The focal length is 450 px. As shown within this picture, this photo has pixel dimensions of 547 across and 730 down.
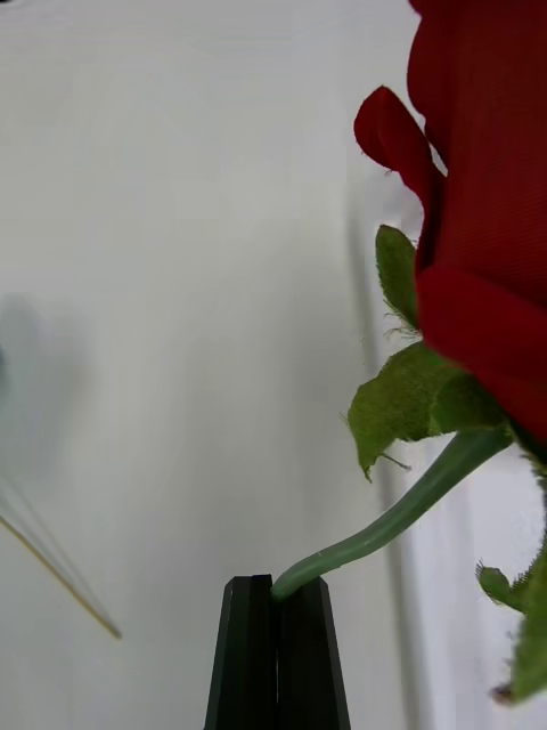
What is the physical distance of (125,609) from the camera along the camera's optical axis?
30.0 cm

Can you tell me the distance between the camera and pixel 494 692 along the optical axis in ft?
0.831

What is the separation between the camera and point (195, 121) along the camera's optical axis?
271 millimetres

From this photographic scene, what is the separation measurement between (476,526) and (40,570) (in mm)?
290

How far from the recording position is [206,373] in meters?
0.278

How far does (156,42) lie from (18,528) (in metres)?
0.335

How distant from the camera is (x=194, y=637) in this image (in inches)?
11.44

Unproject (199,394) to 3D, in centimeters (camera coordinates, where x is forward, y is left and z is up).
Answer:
(28.0, 4.2, -1.7)

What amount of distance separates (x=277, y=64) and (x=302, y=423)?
0.692 ft

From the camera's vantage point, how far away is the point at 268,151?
0.263 m

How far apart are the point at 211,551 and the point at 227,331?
14.0cm

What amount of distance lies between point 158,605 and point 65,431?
13.1cm

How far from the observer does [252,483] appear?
0.276m

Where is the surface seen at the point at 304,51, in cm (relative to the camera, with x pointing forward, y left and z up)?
(25.5, -2.1, 18.1)

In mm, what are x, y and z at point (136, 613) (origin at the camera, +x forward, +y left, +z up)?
(299, 88, -166)

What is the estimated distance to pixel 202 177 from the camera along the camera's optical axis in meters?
0.272

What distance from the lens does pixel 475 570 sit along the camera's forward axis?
0.823 feet

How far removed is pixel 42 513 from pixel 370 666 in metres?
0.236
